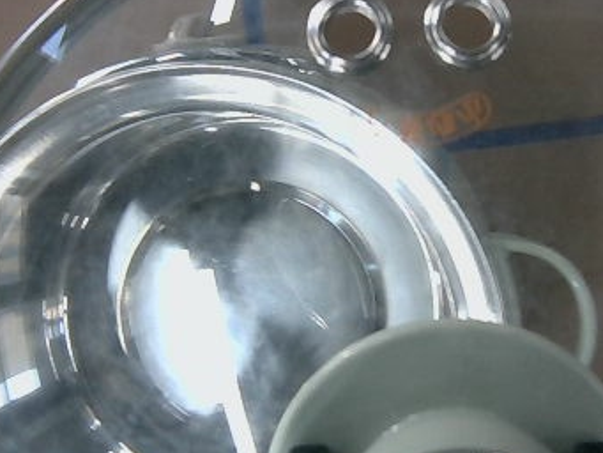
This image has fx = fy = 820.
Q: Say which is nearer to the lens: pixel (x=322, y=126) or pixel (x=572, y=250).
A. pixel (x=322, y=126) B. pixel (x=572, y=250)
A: A
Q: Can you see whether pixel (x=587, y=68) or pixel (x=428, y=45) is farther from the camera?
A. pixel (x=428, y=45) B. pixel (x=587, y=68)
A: B
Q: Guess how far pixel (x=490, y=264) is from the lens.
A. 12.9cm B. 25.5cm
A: B
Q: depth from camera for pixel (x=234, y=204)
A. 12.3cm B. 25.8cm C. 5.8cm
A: B
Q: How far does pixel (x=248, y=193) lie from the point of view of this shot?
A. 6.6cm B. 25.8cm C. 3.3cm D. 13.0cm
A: B
